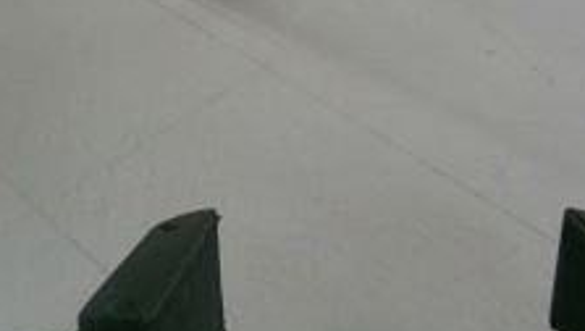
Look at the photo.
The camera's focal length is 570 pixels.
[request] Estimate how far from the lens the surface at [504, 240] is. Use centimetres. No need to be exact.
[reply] 16 cm.
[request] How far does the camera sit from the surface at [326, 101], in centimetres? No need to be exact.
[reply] 21 cm.
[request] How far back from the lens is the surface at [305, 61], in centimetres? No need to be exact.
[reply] 22 cm.
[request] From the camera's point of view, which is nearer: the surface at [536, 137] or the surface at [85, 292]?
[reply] The surface at [85, 292].
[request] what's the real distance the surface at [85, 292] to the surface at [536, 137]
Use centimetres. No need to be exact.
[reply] 15 cm.
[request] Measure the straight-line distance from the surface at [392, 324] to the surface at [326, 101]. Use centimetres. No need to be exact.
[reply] 9 cm.
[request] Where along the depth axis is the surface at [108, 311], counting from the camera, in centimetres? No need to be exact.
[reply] 7 cm.
